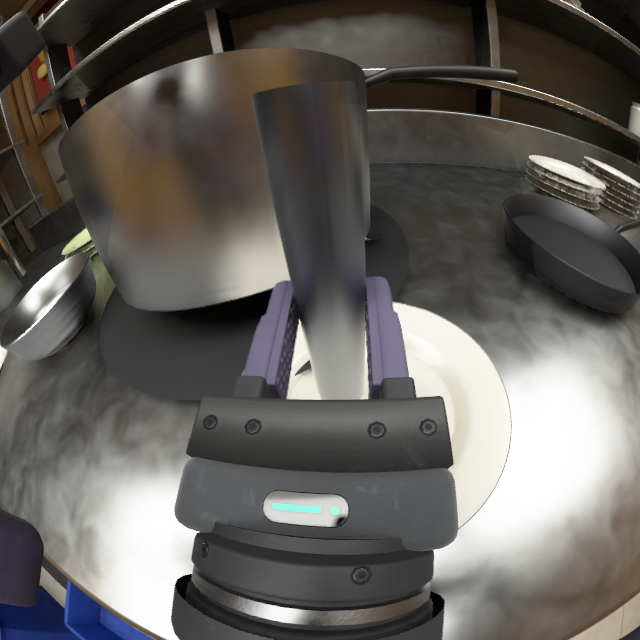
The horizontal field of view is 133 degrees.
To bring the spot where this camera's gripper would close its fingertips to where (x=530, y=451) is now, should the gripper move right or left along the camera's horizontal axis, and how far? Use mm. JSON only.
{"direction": "right", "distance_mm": 174}

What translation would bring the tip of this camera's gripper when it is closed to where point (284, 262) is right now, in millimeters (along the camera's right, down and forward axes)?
(-39, -41, 125)

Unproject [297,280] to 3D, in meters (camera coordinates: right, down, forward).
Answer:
(-0.009, -0.015, 0.104)

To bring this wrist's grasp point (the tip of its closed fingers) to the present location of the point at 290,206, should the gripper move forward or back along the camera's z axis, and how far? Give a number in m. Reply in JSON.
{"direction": "back", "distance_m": 0.050}

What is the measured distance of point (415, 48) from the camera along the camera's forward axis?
0.658 m

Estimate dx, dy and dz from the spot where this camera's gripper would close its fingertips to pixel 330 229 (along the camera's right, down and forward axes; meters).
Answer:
(-0.002, -0.015, -0.047)

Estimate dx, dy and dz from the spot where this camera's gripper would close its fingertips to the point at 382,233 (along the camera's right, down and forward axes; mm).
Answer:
(89, -117, 265)

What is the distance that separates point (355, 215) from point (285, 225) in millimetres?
23

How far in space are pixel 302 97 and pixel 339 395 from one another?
14.8cm

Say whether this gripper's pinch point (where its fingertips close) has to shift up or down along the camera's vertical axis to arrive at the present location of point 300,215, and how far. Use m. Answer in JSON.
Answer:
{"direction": "up", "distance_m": 0.019}

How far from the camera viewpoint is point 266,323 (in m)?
0.107

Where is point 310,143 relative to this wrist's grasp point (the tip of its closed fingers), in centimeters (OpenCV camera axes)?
(-0.8, -3.4, -6.6)

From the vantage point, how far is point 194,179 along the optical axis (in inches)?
7.10

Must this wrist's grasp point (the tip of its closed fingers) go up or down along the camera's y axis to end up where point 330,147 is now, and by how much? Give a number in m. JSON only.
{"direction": "up", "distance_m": 0.034}

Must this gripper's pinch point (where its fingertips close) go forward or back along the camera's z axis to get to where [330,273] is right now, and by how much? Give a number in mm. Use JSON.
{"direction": "back", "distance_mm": 34}

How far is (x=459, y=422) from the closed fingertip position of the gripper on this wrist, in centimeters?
16.0

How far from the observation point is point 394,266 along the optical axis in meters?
0.347

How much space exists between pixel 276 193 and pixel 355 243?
32mm

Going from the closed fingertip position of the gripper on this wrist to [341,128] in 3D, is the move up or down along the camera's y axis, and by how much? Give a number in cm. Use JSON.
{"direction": "up", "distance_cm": 3.9}

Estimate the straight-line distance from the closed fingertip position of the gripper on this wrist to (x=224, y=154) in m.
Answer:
0.146
